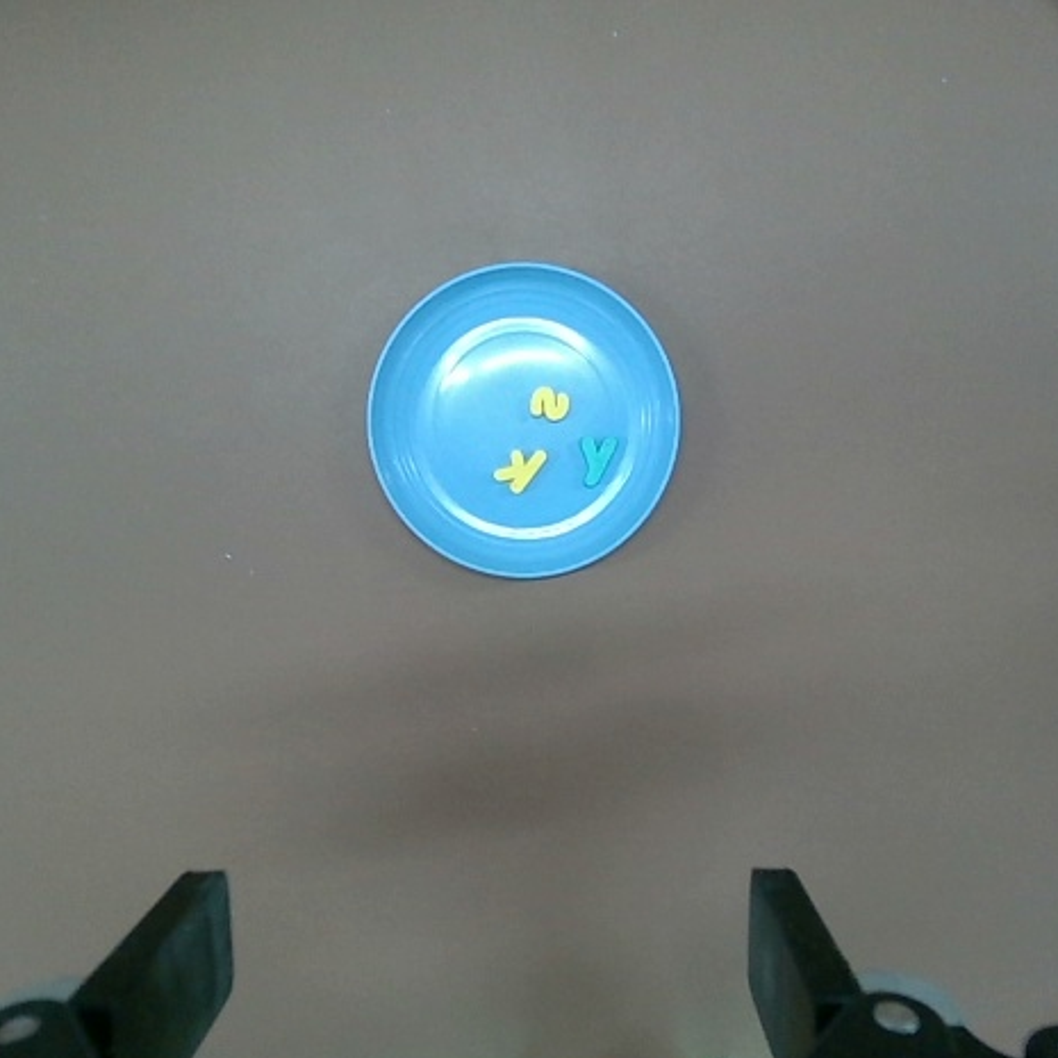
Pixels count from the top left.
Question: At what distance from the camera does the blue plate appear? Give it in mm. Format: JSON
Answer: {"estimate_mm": 577}

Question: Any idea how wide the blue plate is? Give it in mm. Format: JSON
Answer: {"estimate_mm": 199}

